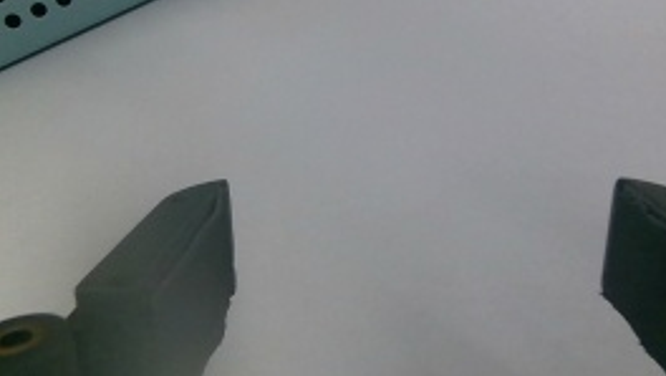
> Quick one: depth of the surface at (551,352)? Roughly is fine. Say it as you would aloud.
sixteen centimetres
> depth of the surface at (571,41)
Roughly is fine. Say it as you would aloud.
twenty-six centimetres
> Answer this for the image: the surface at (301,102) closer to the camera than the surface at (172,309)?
no
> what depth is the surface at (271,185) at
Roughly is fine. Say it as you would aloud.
twenty-three centimetres
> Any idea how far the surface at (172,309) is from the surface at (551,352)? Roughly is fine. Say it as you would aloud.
twelve centimetres
